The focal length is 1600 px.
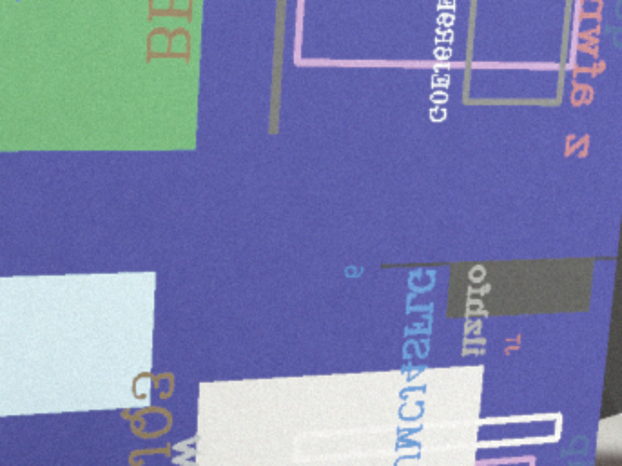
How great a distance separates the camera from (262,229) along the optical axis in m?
0.372

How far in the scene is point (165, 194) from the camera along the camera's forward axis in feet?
1.188

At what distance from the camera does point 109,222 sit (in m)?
0.359

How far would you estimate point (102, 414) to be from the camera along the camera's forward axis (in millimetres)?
371

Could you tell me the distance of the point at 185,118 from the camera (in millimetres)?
359
